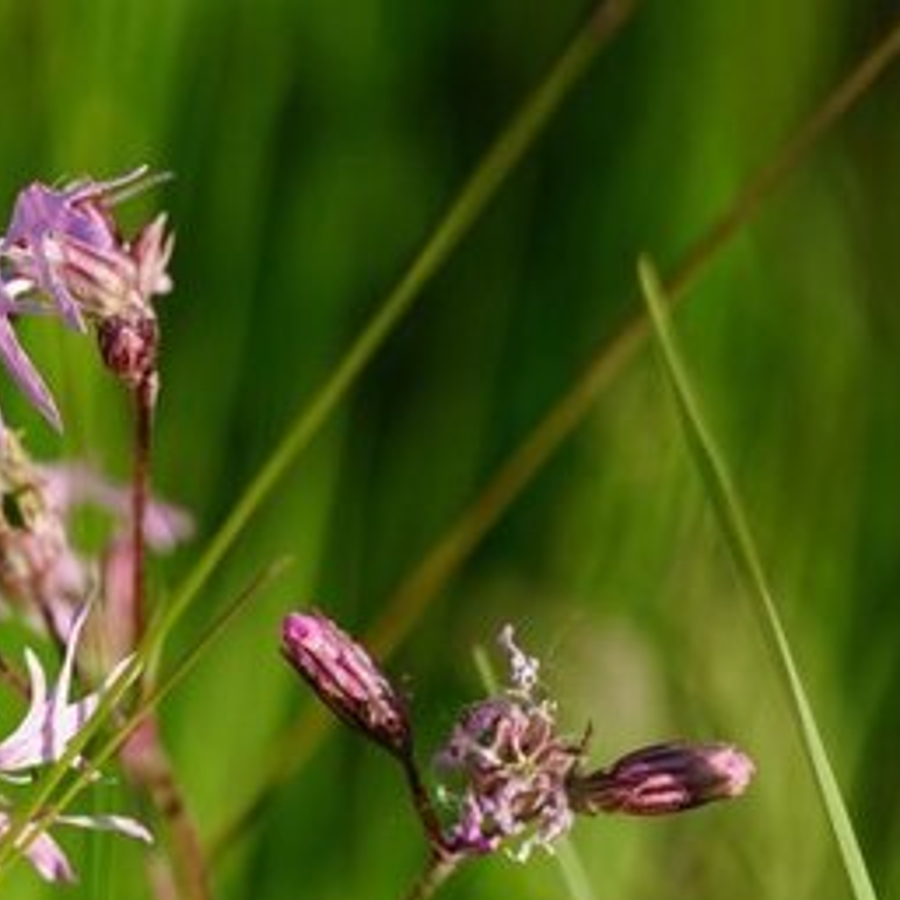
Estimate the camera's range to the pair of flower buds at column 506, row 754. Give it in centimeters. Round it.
34 centimeters
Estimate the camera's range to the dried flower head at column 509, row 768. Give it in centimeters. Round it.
34 centimeters
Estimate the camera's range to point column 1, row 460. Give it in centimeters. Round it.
37 centimeters
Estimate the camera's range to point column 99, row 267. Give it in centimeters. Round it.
35 centimeters
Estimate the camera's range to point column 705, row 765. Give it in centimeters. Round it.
34 centimeters
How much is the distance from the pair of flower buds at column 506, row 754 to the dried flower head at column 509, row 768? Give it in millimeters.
2 millimeters
